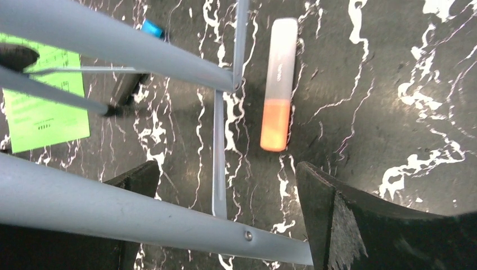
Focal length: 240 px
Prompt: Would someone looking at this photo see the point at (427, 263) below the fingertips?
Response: Yes.

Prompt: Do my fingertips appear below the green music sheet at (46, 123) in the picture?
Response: Yes.

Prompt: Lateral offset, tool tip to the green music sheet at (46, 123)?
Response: Left: 29.4 centimeters.

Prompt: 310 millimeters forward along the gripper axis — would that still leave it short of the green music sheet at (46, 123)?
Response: No.

